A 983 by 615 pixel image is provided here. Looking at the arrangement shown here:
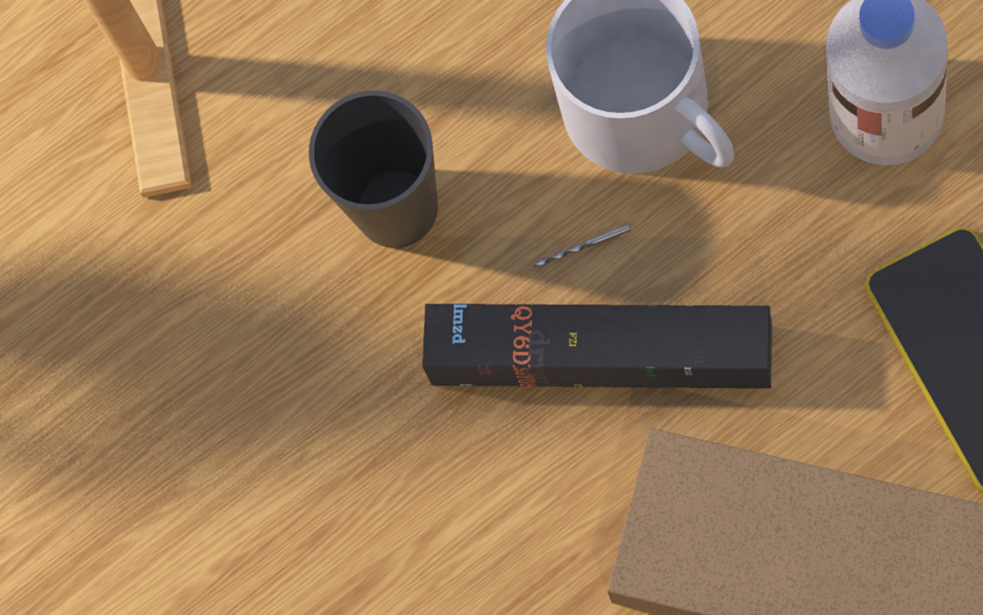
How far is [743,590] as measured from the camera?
192.8cm

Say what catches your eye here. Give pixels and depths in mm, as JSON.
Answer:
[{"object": "bottle", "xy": [887, 78], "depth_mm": 1909}, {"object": "cup", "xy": [378, 166], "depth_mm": 2042}]

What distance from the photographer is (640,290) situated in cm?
202.0

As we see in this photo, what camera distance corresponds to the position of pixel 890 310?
1.991 meters

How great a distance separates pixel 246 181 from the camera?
6.776ft

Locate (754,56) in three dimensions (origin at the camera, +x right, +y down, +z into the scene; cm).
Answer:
(15.6, -14.9, 205.2)

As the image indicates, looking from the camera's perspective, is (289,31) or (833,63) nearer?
(833,63)

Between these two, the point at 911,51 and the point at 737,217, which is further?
the point at 737,217

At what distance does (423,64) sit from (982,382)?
1.264ft

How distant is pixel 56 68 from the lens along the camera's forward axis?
2099mm

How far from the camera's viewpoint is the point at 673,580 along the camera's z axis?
6.345ft

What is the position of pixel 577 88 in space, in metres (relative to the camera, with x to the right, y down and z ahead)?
(0.051, -0.130, 2.054)

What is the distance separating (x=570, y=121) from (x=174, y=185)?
0.798 feet

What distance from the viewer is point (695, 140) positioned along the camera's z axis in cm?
201.2

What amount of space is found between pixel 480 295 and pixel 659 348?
0.411 feet

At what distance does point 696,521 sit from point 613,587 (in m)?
0.060

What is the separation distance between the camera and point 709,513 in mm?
1943

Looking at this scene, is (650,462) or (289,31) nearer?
(650,462)
